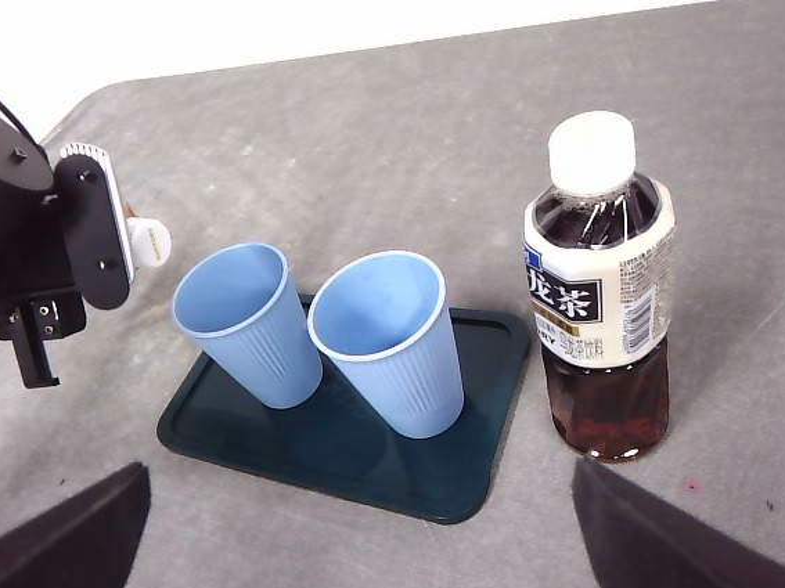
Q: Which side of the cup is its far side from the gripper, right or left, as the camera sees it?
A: left
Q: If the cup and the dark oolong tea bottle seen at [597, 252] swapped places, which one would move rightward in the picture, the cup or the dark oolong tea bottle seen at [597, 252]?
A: the cup
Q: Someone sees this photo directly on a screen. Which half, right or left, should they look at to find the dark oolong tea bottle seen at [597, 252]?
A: right
